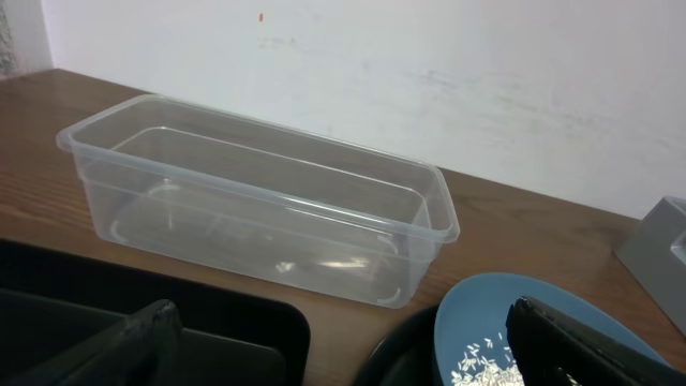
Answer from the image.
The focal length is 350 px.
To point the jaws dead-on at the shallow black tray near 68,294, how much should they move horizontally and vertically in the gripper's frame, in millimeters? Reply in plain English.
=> You'd move 199 mm to the left and 101 mm down.
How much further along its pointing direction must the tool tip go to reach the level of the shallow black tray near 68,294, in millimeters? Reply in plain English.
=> I'd say 119 mm.
